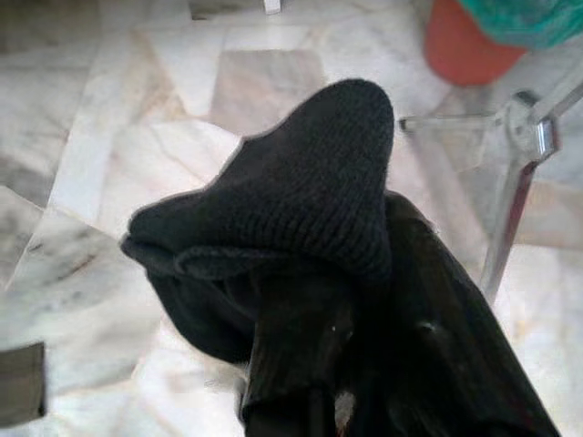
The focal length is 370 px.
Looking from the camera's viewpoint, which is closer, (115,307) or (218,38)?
(115,307)

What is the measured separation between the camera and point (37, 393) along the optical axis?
2.113 feet

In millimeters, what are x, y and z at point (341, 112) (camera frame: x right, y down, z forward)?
(9, -20, 72)

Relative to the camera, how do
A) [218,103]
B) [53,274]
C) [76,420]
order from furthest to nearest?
[218,103] → [53,274] → [76,420]

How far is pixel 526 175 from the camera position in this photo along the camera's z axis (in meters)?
0.468

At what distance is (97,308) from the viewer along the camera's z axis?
69.9cm

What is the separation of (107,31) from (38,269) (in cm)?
60.6

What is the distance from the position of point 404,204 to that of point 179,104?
2.827 ft

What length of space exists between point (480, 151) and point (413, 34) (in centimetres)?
33.3

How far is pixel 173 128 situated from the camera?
32.74 inches

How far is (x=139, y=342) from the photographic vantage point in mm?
672

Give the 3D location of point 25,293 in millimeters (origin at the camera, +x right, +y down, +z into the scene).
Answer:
(-523, 157, 717)

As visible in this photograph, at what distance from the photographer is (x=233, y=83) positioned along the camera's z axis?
0.863 meters

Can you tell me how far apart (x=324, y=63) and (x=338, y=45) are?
0.205ft

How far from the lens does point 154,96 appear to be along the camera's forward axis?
862 millimetres

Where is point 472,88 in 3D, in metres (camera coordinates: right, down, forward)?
(0.410, -0.286, 0.841)

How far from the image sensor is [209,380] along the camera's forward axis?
0.645 meters

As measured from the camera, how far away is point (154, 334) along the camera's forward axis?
0.676 metres

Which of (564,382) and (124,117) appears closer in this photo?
(564,382)

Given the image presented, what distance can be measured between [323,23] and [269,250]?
974mm

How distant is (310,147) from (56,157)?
932 mm

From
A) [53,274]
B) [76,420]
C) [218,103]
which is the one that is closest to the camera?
[76,420]

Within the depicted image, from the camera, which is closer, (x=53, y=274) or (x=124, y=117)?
(x=53, y=274)
